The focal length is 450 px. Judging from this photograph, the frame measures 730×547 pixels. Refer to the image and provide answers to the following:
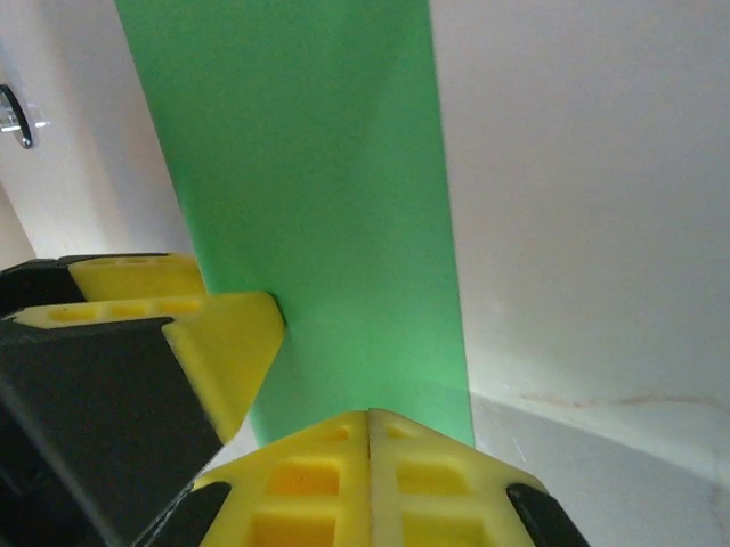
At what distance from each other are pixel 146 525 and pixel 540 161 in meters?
0.119

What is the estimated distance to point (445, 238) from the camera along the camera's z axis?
99mm

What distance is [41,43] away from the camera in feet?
0.772

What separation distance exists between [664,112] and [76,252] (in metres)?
0.424

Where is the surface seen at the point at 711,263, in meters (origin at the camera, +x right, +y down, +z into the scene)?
(0.052, -0.001, 0.066)

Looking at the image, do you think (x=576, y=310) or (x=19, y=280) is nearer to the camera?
(x=576, y=310)

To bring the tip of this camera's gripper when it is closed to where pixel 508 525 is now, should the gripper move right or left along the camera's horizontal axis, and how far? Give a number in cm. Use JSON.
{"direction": "right", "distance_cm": 1.7}

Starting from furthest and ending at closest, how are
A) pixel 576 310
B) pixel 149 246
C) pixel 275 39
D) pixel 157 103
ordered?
1. pixel 149 246
2. pixel 157 103
3. pixel 275 39
4. pixel 576 310

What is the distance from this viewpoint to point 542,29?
7.0 cm

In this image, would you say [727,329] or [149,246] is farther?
[149,246]

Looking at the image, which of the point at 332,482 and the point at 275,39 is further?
the point at 275,39

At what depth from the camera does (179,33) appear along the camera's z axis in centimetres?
13.1

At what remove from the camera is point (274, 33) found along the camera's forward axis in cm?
10.7

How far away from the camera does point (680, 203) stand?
66mm

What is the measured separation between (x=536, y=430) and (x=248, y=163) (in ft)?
0.342

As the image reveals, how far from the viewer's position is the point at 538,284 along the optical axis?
0.088 meters

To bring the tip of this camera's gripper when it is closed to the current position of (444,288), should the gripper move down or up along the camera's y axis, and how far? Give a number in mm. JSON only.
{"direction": "up", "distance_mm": 30}

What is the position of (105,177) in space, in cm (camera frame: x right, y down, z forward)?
(-14.3, -5.4, 24.7)

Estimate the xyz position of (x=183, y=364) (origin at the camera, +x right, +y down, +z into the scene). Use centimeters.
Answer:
(-4.2, 2.1, 10.5)

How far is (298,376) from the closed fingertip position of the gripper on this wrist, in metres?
0.068

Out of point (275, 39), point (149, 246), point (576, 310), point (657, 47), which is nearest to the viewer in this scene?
point (657, 47)

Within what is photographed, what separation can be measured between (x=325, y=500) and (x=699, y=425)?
0.065 metres

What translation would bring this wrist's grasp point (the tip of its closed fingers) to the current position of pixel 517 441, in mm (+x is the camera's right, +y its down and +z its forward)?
(36, 7, 14)

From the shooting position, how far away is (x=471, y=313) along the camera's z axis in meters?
0.102

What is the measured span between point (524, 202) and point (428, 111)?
0.026 m

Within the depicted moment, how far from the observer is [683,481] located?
8.2 cm

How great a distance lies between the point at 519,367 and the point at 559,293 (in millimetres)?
22
